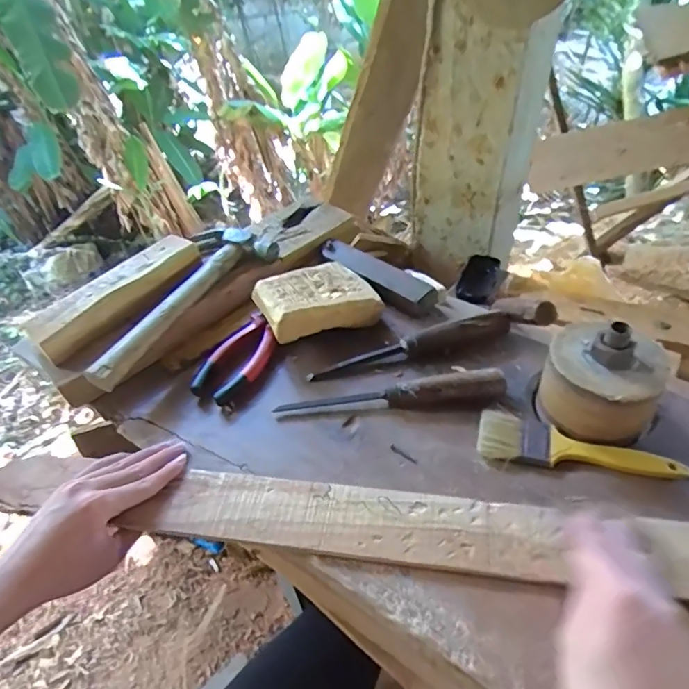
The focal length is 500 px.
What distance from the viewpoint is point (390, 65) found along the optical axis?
840 mm

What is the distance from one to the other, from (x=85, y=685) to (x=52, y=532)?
0.907m

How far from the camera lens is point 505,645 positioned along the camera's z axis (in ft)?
1.187

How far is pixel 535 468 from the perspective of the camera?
457 mm

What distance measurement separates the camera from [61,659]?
1.103 m

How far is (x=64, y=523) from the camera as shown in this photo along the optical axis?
1.332 feet

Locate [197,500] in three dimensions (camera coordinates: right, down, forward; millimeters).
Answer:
(-135, 144, 458)

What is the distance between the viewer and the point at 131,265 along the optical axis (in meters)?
0.639

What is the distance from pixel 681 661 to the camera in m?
0.293

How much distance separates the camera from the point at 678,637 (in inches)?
11.94

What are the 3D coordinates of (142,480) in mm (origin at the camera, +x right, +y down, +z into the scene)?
(-187, 126, 459)

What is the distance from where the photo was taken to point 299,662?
0.608 metres

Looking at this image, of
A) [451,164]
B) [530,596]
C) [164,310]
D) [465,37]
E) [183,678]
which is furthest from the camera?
[183,678]

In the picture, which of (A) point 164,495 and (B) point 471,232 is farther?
(B) point 471,232

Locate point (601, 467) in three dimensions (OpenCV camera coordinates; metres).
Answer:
(0.234, 0.111, 0.451)

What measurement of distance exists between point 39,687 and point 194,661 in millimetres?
353

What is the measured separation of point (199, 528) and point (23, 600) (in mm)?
144

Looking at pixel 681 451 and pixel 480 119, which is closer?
pixel 681 451

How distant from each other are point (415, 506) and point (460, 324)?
0.729 ft

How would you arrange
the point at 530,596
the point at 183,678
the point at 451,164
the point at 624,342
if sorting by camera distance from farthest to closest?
the point at 183,678
the point at 451,164
the point at 624,342
the point at 530,596

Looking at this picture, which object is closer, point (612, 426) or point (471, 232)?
point (612, 426)

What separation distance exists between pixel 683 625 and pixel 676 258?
82.32 inches

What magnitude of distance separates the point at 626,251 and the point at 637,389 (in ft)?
6.907
